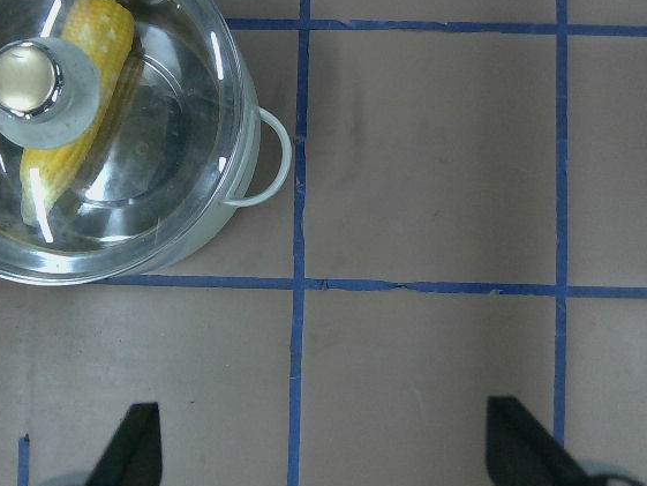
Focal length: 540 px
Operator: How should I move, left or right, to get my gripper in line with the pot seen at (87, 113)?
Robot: left
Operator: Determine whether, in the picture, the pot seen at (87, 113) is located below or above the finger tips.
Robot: above
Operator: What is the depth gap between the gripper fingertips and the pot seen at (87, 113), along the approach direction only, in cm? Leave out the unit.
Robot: 17.3
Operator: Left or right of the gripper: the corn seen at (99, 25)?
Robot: left
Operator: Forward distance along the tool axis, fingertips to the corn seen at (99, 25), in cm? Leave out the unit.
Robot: 25.6
